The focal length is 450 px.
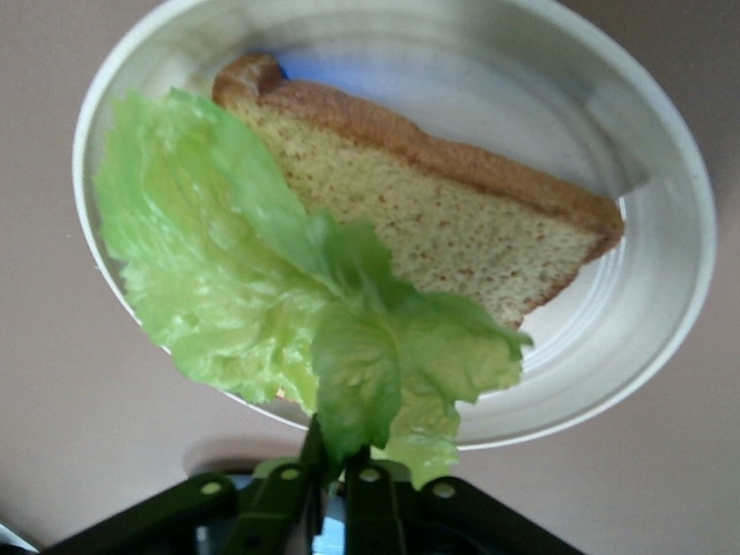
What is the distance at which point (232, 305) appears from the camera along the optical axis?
142 millimetres

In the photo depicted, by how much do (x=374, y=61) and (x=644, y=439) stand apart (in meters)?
0.216

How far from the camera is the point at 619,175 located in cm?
12.6

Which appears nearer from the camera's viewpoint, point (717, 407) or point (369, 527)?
point (369, 527)

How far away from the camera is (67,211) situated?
183 millimetres

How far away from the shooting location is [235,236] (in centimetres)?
13.1

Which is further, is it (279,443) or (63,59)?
(279,443)

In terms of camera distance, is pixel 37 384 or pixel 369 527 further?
pixel 37 384

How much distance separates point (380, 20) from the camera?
112 millimetres

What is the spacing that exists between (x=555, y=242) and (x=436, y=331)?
4.3 cm

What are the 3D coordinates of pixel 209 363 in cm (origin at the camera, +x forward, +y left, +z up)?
(14.9, 5.4, -2.8)

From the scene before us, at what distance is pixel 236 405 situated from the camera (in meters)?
0.272

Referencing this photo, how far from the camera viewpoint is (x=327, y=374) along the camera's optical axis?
135 mm

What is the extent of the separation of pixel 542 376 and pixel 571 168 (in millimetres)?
89

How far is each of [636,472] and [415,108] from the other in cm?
23.2

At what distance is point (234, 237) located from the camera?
0.130 m

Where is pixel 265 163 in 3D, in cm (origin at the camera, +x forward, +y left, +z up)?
(12.0, 2.9, 3.1)

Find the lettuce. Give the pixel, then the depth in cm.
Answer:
[267, 290], 13.8 cm

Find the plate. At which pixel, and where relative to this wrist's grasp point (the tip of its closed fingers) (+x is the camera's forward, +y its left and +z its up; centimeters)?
[653,174], offset (-4.3, -8.7, 8.8)

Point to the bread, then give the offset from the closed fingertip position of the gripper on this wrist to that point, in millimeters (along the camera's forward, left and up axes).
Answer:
(451, 231), offset (-36, -33, 73)
